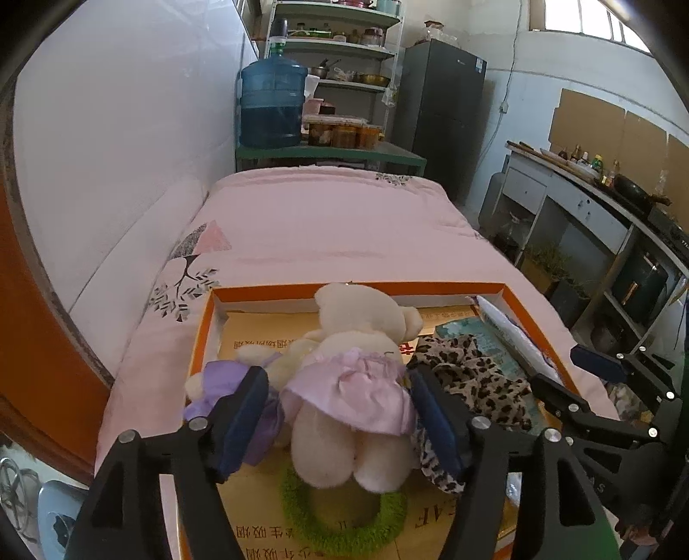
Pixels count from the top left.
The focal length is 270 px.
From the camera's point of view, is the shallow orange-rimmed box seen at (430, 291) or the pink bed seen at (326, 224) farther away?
I think the pink bed.
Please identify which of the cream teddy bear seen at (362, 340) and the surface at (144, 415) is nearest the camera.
Closer: the cream teddy bear seen at (362, 340)
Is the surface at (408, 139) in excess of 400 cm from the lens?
No
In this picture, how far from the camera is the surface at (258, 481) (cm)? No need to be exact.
It's about 12 cm away.
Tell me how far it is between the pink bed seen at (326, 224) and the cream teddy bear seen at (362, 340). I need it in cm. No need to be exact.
roughly 29 cm
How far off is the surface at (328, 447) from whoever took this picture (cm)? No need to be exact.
I'd estimate 8 cm.
